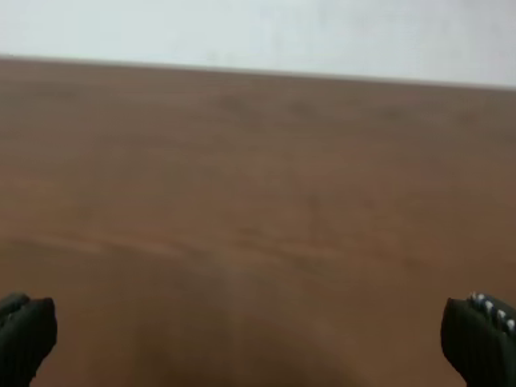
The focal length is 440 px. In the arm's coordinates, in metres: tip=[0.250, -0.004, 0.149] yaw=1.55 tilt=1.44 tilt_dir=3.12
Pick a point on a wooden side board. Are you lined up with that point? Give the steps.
Wooden side board: pixel (251, 218)
Where the gripper would land if lowered vertically: below the image
Gap right in the image ≈ 0.009 m
Gap up in the image ≈ 0.216 m
Image right, in the arm's axes = (cos(yaw), sin(yaw)) = (cos(1.55), sin(1.55)) = (0.021, 1.000)
Image up, in the arm's axes = (-sin(yaw), cos(yaw)) = (-1.000, 0.021)
Move = gap right × image right + gap up × image up = 0.009 × (0.021, 1.000) + 0.216 × (-1.000, 0.021) = (-0.216, 0.014) m
New position = tip + move = (0.250, -0.004) + (-0.216, 0.014) = (0.034, 0.010) m
Distance to move = √((-0.216)² + 0.014²) = 0.216 m
Lined up (within 0.02 m)? 0.216 ≥ 0.02, so no
